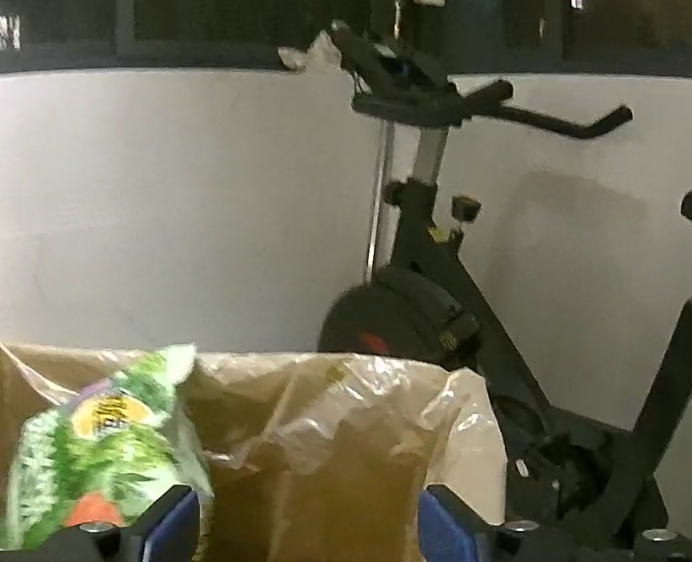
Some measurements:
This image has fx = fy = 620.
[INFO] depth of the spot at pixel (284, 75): 142.9 cm.
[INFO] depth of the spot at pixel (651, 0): 125.8 cm.
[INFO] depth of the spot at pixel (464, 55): 178.2 cm.
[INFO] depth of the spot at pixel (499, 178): 145.8 cm.
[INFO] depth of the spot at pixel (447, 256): 129.8 cm.
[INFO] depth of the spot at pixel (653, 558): 7.8 cm.
